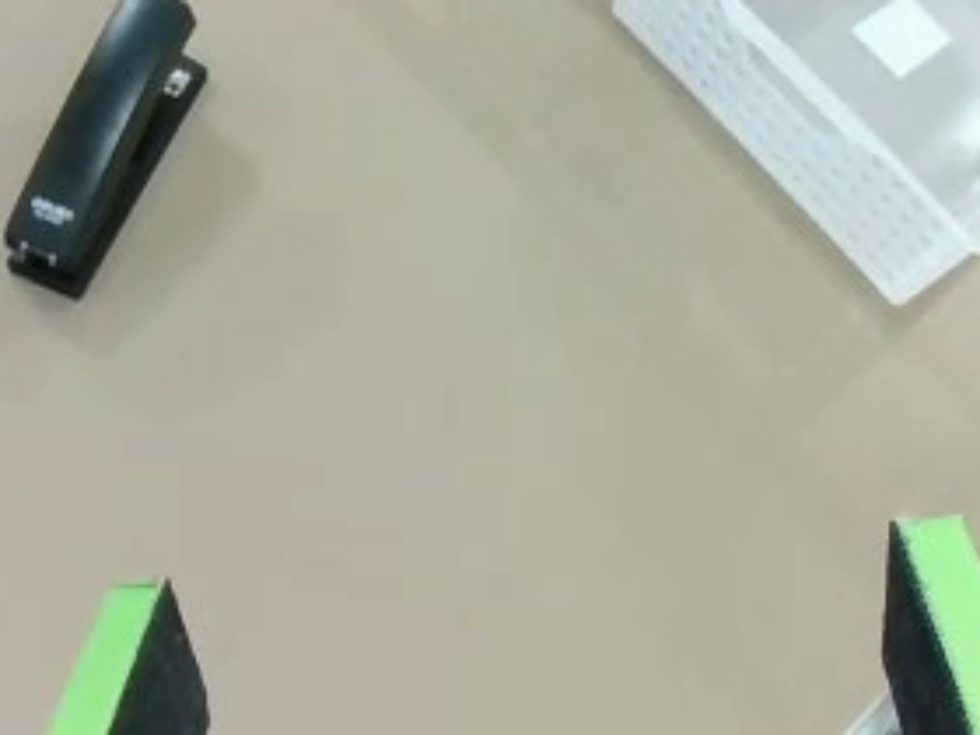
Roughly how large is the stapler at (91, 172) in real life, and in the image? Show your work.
Physical span: about 12.1 cm
Endpoints: (35, 281), (181, 1)
Span in the image = sqrt((181 - 35)^2 + (281 - 1)^2) = 316 px
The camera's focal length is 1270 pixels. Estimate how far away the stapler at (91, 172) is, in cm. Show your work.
Depth = focal length * physical span / span in the image = 1270 * 12.1 / 316 = 48.6 cm
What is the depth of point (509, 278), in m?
0.51
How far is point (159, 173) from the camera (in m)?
0.51
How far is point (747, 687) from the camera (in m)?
0.44
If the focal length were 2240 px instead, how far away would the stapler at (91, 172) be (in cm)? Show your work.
Depth = focal length * physical span / span in the image = 2240 * 12.1 / 316 = 85.8 cm
